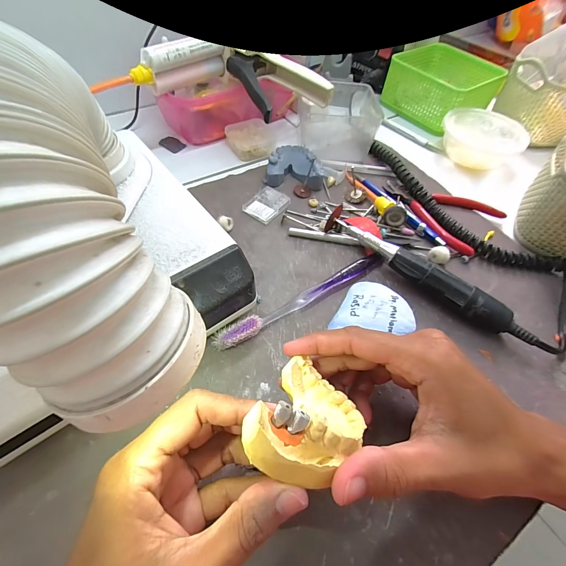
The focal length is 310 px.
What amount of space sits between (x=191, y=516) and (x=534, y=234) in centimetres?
38.6

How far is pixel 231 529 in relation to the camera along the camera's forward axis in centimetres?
13.0

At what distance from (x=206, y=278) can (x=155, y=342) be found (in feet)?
0.34

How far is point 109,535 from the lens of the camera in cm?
12.5

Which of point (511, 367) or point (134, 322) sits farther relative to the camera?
point (511, 367)

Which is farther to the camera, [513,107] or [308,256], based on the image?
[513,107]

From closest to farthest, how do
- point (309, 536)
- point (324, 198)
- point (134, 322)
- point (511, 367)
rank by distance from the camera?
point (134, 322), point (309, 536), point (511, 367), point (324, 198)

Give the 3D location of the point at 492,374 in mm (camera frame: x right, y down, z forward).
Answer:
(170, 74, 252)

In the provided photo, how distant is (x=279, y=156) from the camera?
14.42 inches

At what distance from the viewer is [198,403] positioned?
0.15 m

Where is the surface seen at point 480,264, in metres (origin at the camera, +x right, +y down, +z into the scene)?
(0.204, -0.019, 0.320)

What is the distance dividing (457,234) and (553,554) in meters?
0.55

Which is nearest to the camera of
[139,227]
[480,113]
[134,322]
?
[134,322]

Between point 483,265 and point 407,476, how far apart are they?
10.17 inches

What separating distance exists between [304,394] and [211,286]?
92 millimetres

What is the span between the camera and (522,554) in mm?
512

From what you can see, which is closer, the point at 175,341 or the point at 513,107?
the point at 175,341

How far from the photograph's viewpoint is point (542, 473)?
16.0cm

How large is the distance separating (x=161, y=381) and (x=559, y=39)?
661mm

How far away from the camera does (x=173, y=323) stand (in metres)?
0.12

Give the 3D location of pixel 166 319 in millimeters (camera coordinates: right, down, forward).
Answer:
(-44, 13, 116)

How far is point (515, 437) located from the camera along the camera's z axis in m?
0.16

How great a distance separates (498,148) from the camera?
39.7cm
